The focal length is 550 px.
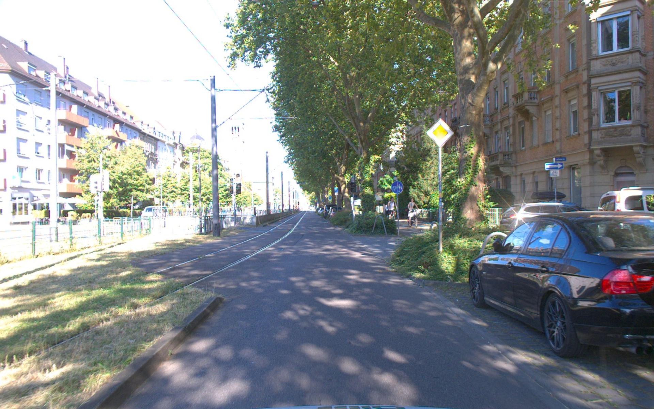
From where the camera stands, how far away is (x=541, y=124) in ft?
121

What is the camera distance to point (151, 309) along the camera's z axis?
8.27 m

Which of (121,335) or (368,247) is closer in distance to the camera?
(121,335)

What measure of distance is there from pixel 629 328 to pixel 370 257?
1297 cm

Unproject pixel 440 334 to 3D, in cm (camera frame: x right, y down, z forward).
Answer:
(133, 155, 672)

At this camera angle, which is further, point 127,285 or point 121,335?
point 127,285

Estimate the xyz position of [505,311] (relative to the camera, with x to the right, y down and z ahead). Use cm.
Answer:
(236, 143, 750)

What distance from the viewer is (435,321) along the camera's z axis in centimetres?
752

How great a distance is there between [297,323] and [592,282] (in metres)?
3.71

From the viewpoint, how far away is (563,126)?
33.5 metres

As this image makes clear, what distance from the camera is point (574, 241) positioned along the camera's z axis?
5.48m

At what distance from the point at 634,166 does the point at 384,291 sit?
24.1 m

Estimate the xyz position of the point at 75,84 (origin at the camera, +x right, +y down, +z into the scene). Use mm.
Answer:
(-12434, -5394, 26588)

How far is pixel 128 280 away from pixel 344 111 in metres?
25.6

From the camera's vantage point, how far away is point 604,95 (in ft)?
95.5

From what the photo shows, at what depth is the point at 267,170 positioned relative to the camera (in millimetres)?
57843

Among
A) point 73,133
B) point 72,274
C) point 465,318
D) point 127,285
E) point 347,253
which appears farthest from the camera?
point 73,133

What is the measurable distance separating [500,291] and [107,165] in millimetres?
56102

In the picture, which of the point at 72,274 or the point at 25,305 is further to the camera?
the point at 72,274

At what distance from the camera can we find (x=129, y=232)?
25.4 m

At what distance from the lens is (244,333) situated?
269 inches

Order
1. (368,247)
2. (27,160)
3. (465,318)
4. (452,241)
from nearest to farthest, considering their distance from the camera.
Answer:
(465,318) → (452,241) → (368,247) → (27,160)

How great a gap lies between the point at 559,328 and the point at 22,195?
2533 inches
